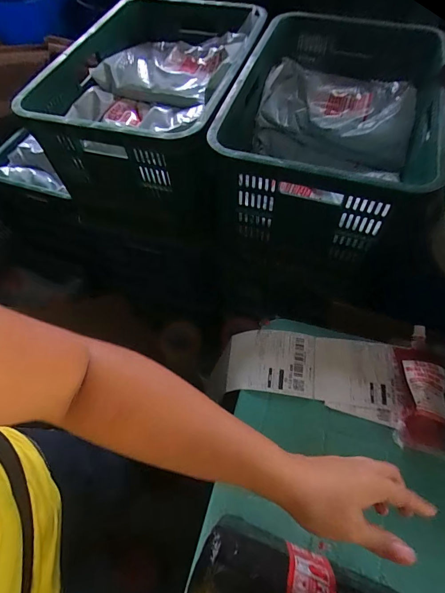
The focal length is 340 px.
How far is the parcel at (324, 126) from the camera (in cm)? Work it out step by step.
Opposite edges: (259, 101), (411, 132)
Actual size ~ 35.8 cm
Apparent size = sqrt((411 - 259)**2 + (132 - 101)**2) = 155 px
Distance = focal length * actual size / apparent size = 340 * 35.8 / 155 = 78.5 cm
